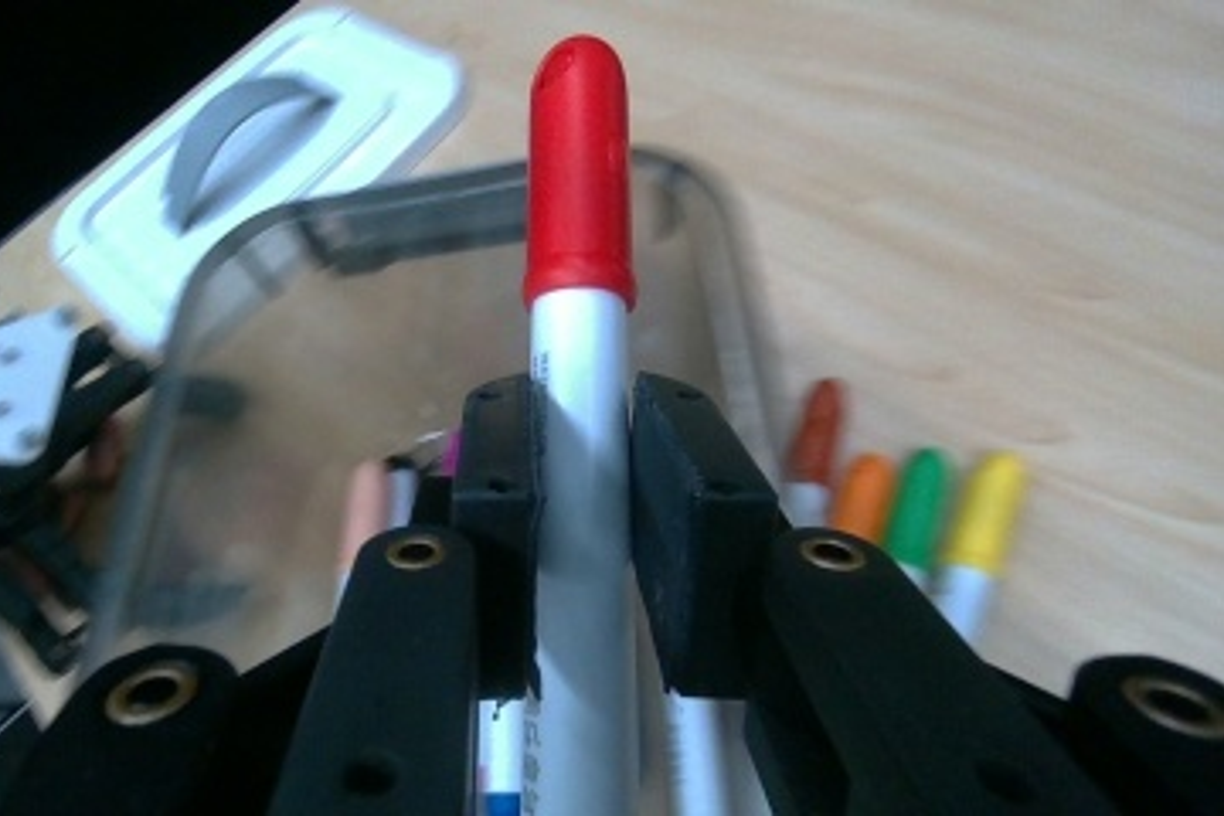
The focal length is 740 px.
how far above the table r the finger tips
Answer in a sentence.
The fingertips are 0.179 meters off the table.
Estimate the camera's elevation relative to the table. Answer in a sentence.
The camera is 0.281 meters above the table.
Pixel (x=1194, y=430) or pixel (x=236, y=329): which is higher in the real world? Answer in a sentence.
Of pixel (x=1194, y=430) and pixel (x=236, y=329), pixel (x=236, y=329) is higher.
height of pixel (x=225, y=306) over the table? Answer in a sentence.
Relative to the table, the height of pixel (x=225, y=306) is 0.118 meters.
